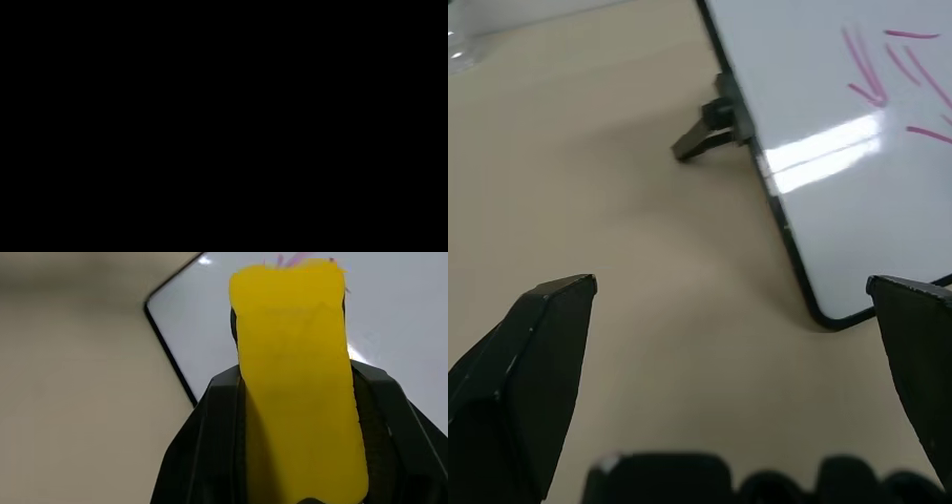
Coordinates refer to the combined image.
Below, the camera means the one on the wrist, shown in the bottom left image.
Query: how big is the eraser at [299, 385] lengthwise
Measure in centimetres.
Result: roughly 6 centimetres
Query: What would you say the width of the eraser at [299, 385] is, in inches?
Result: roughly 1 inch
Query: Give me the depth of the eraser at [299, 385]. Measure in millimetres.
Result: roughly 84 millimetres
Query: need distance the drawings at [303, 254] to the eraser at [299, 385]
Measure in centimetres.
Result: roughly 18 centimetres
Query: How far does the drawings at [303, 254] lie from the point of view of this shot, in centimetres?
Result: roughly 25 centimetres
